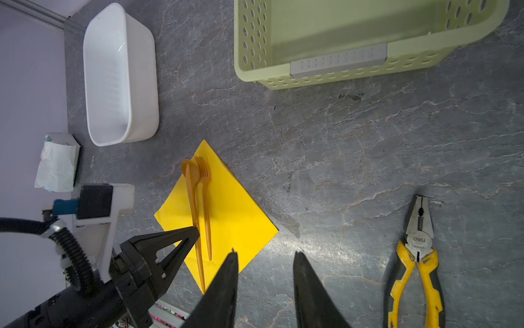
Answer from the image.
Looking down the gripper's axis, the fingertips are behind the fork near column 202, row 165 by 233 millimeters.
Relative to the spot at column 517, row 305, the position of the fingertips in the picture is higher.
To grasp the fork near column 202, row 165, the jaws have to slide left.
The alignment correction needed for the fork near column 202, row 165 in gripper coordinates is 110 millimeters left and 75 millimeters down.
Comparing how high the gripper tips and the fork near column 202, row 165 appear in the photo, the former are lower.
